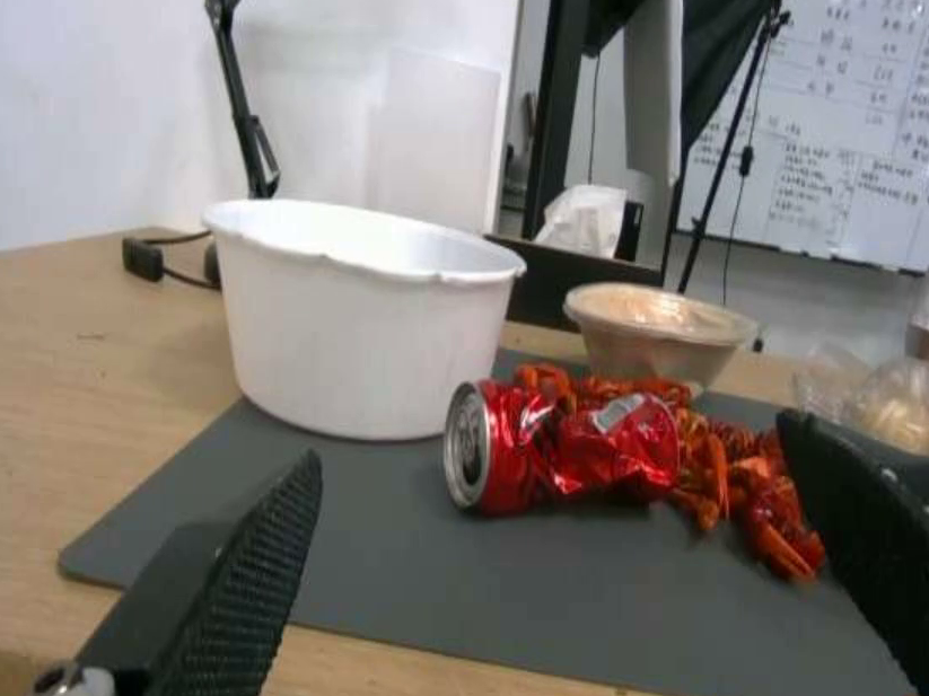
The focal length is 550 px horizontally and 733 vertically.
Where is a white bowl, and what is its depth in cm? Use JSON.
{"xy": [362, 314], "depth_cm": 31.0}
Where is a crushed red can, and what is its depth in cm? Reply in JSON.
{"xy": [517, 452], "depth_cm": 28.2}
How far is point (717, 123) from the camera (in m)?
2.35
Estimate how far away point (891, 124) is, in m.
2.34
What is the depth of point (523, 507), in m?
0.30
